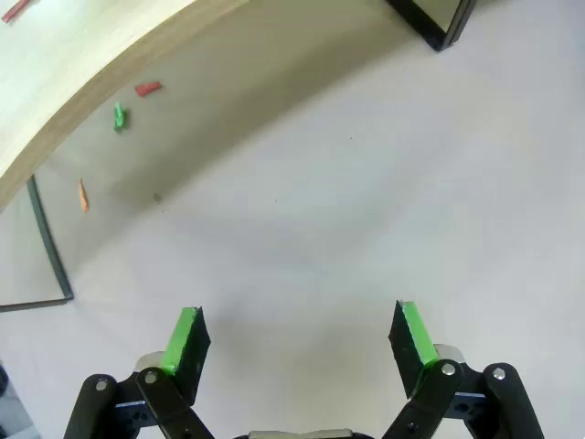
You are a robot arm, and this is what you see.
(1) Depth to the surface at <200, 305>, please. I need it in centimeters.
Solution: 24.4 cm.
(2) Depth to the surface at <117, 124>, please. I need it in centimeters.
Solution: 26.7 cm.
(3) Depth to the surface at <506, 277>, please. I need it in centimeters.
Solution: 21.6 cm.
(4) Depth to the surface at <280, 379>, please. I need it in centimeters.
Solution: 23.2 cm.
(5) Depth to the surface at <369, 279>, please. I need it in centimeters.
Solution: 23.0 cm.
